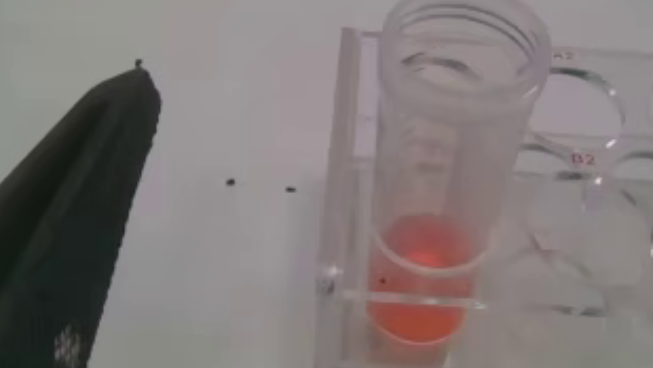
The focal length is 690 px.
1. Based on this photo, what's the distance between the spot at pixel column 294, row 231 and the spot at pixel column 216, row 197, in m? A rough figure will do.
The 3D distance between the spot at pixel column 294, row 231 and the spot at pixel column 216, row 197 comes to 0.03 meters.
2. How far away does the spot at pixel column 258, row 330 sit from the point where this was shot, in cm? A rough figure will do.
From the lens, the spot at pixel column 258, row 330 is about 21 centimeters away.
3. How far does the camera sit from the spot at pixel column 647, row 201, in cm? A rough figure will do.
In camera coordinates, the spot at pixel column 647, row 201 has a depth of 17 centimeters.
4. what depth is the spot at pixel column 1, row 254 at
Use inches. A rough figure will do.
Relative to the camera, the spot at pixel column 1, row 254 sits at a depth of 3 inches.
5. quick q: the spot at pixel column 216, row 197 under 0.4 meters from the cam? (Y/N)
Y
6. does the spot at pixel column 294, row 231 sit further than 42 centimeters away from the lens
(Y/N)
N
